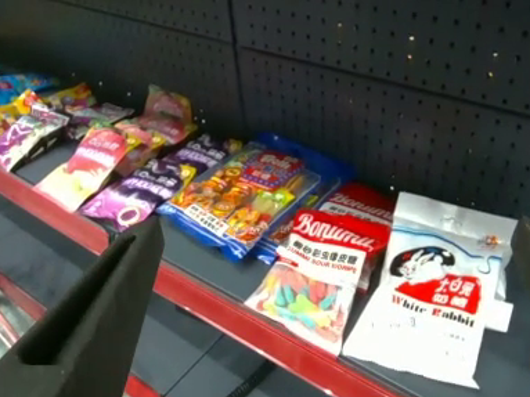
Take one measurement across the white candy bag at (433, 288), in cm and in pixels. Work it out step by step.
True span ~ 14.0 cm
Opposite edges: (382, 274), (508, 309)
Apparent span = sqrt((508 - 382)**2 + (309 - 274)**2) = 131 px
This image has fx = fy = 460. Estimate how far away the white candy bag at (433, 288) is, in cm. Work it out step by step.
Distance from the camera = focal length * true span / apparent span = 460 * 14.0 / 131 = 49.2 cm
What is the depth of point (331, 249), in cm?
55.1
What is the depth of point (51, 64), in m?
1.030
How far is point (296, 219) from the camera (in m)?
0.598
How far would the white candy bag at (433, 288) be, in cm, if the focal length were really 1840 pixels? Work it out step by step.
Distance from the camera = focal length * true span / apparent span = 1840 * 14.0 / 131 = 196.6 cm
